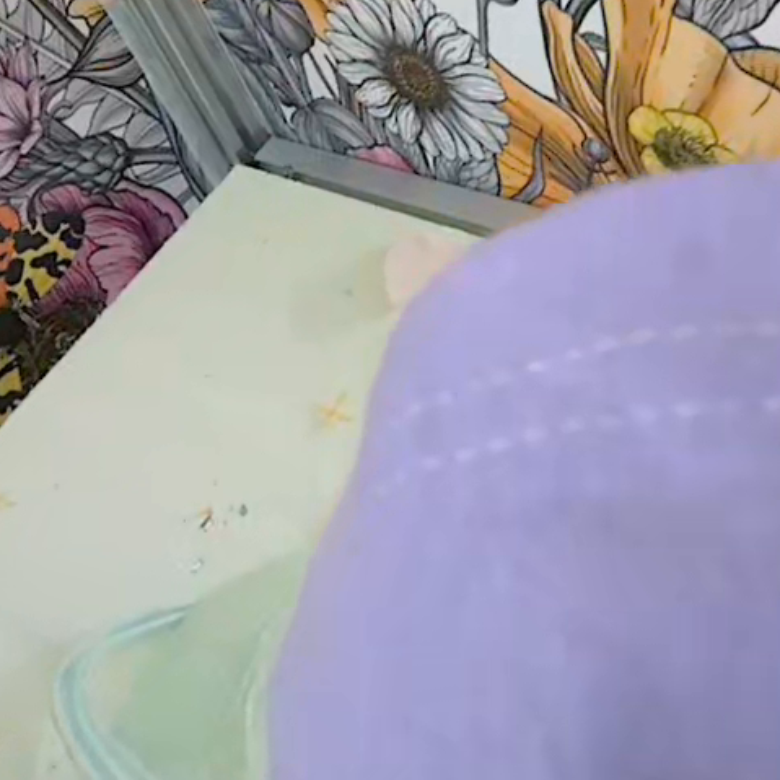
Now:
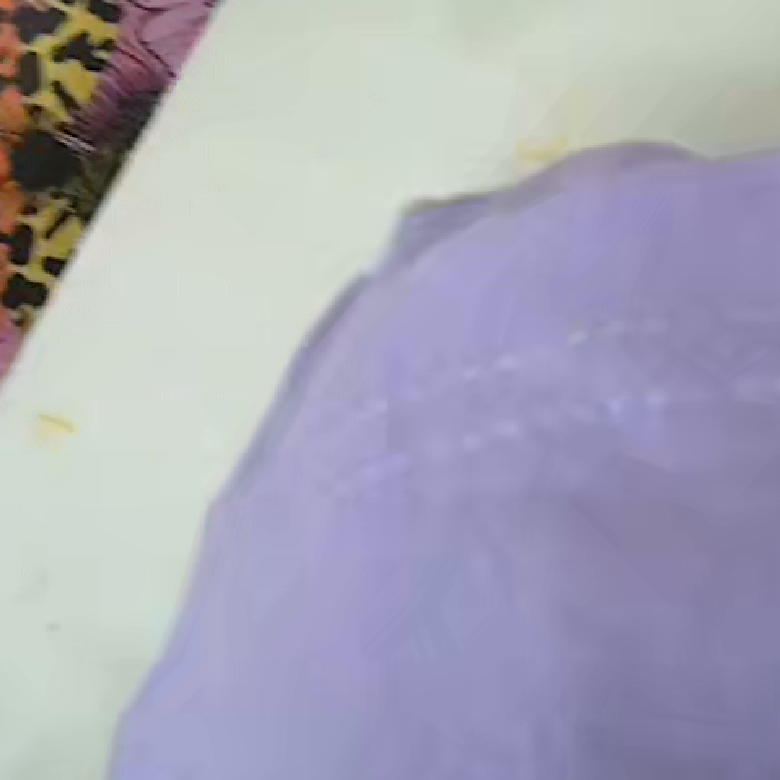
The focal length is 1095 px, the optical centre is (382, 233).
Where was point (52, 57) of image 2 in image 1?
[31, 264]
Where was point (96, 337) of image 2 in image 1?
[37, 454]
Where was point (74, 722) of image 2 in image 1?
[3, 672]
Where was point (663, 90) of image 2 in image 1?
hidden
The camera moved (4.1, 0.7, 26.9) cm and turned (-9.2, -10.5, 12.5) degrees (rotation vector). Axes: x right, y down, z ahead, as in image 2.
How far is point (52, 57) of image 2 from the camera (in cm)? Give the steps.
In image 1: (31, 264)
Lens distortion: small, but non-square pixels can throw off triangulation
Depth: about 46.0 cm
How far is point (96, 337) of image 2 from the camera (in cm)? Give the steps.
In image 1: (37, 454)
Lens distortion: small, but non-square pixels can throw off triangulation
Depth: about 38.2 cm
